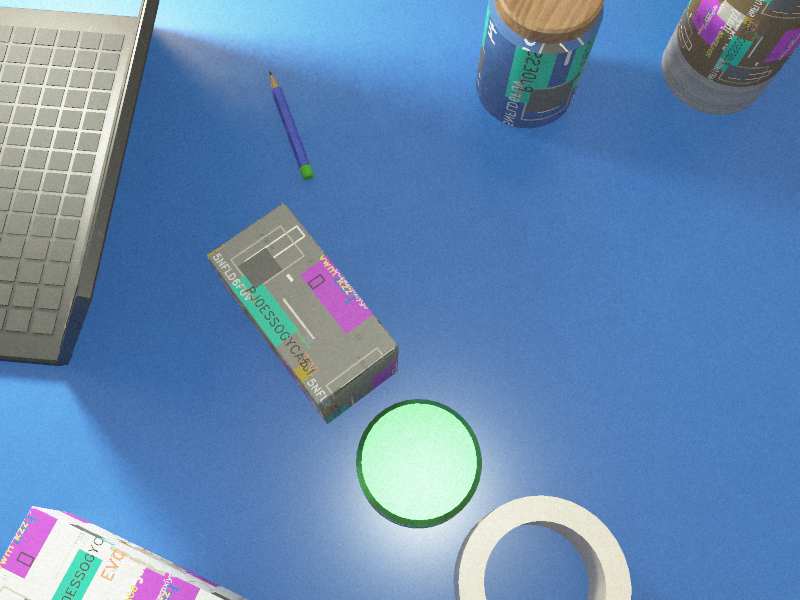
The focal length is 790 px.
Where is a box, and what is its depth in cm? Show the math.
Location: (306, 312)
Endpoints: (246, 229), (368, 392)
Size in the image = √((368 − 246)² + (392 − 229)²) = 204 px
Actual size ≈ 14.2 cm
Distance = focal length × actual size / size in the image = 790 × 14.2 / 204 = 55.0 cm
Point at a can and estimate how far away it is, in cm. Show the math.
Location: (418, 463)
Endpoints: (374, 418), (463, 508)
Size in the image = √((463 − 374)² + (508 − 418)²) = 127 px
Actual size ≈ 8.3 cm
Distance = focal length × actual size / size in the image = 790 × 8.3 / 127 = 51.6 cm
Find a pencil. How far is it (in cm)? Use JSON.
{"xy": [291, 130], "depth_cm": 63.7}
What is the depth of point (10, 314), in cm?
58.2
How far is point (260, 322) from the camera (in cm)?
51.7
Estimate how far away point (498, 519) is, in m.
0.502
